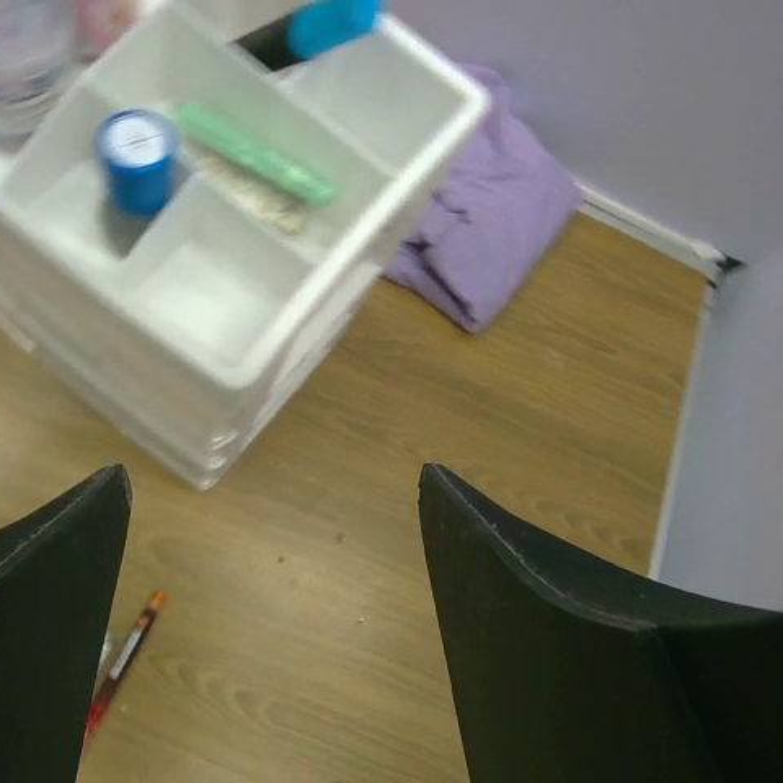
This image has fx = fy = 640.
> If the hand keeps moving straight where it points, how far until the fingertips are level with the green highlighter (mm)? Tell me briefly.
Close to 197 millimeters.
> sideways offset the green highlighter vs gripper
(in mm) Tell me briefly.
Close to 31 millimeters to the left.
